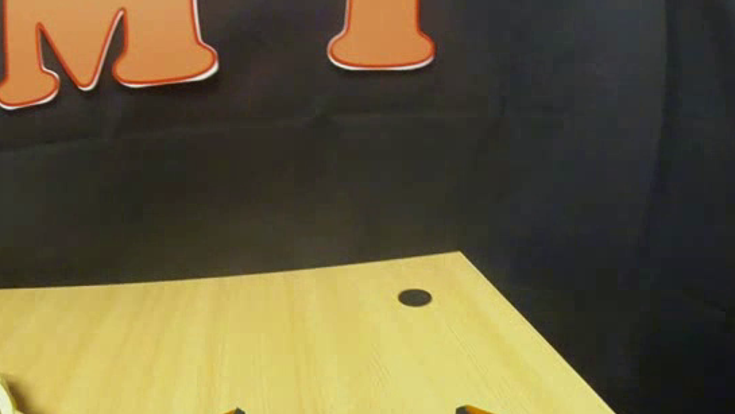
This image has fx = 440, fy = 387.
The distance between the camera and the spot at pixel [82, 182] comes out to 59 centimetres.
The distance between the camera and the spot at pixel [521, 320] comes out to 58 centimetres.
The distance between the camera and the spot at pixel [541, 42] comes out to 67 centimetres.
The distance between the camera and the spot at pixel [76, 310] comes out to 60 centimetres.
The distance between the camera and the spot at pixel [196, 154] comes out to 62 centimetres.
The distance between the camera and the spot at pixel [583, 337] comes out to 82 centimetres.
